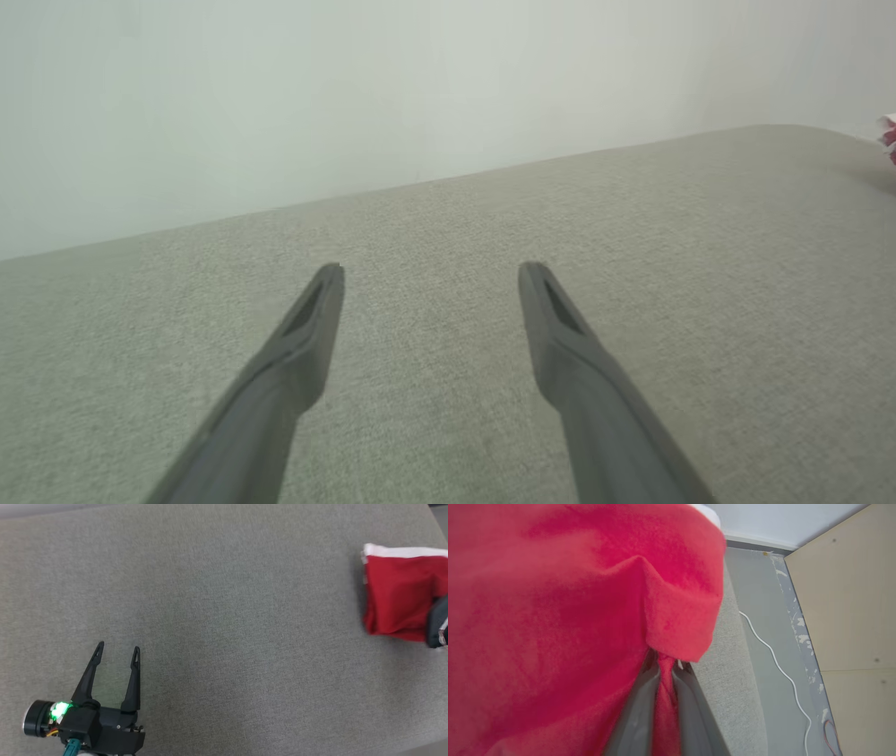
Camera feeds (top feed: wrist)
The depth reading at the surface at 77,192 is 40.7 centimeters.
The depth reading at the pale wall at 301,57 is 44.0 centimeters.
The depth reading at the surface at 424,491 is 13.5 centimeters.
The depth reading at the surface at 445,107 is 52.5 centimeters.
